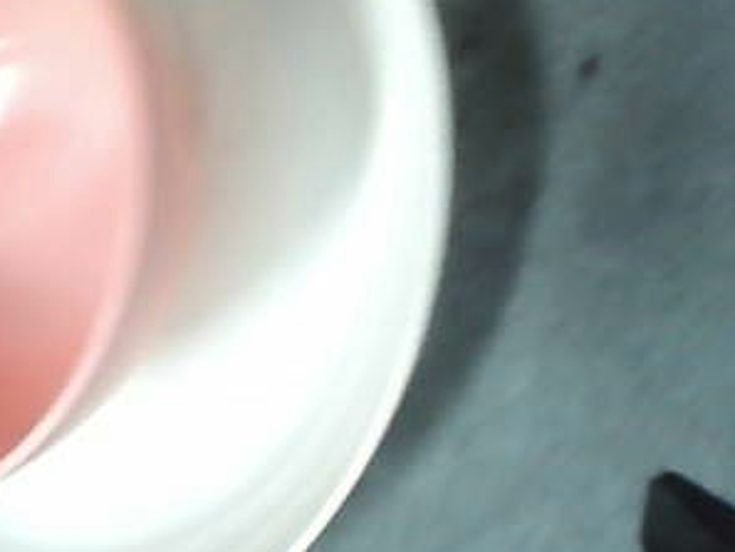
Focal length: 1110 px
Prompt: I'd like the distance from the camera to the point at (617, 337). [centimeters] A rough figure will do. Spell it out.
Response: Twenty-one centimetres.

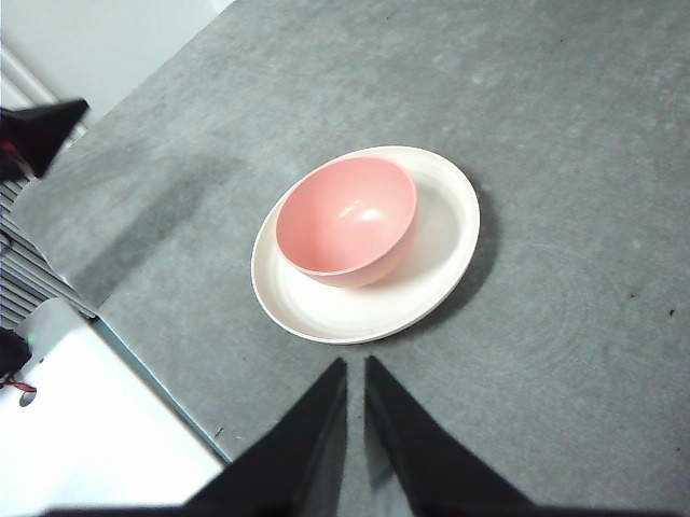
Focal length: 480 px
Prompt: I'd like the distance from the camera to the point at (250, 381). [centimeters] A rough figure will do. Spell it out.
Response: Thirty-nine centimetres.

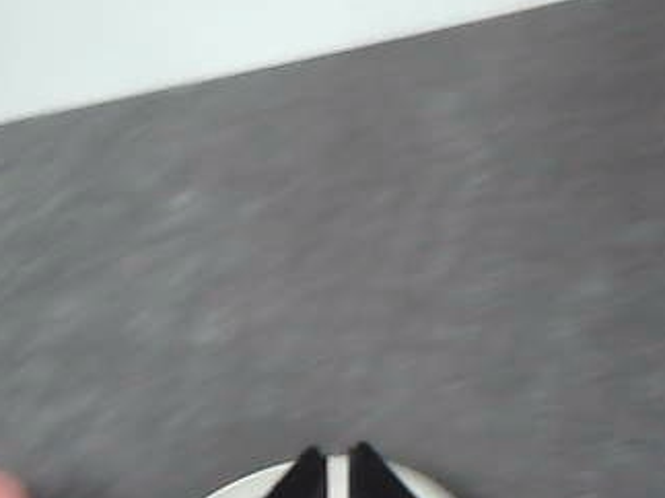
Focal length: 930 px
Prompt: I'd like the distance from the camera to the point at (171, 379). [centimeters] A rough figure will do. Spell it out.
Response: Fifty-nine centimetres.

